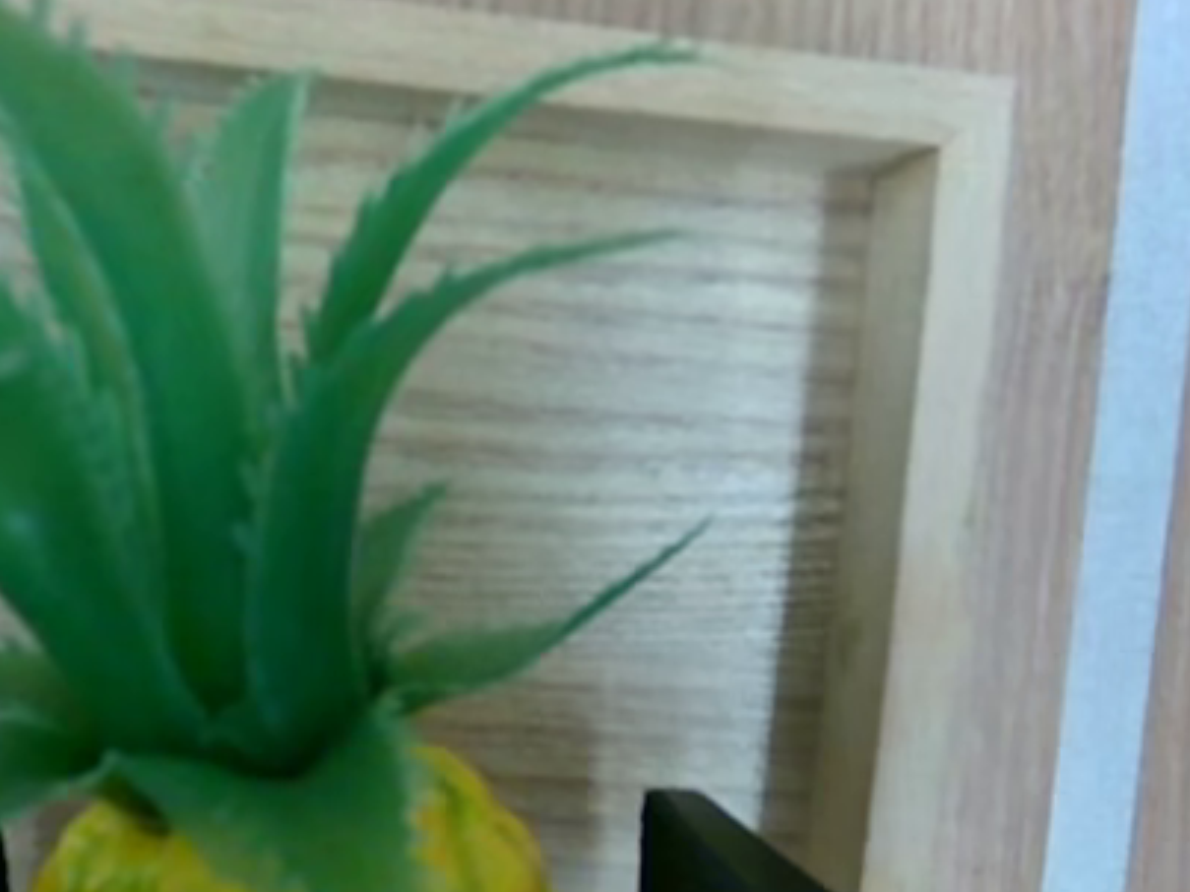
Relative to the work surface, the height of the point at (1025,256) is 0cm.
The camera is 14cm above the work surface.
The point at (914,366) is 2cm above the work surface.
